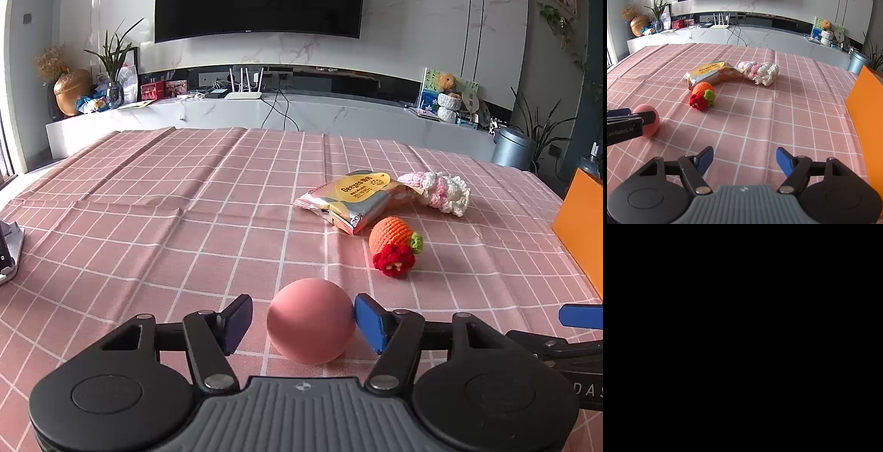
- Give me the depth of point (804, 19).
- Approximately 124.8 centimeters.
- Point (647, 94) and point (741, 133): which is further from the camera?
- Point (647, 94) is further away.
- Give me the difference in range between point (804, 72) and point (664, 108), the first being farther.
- Roughly 14.9 centimeters farther from the camera.
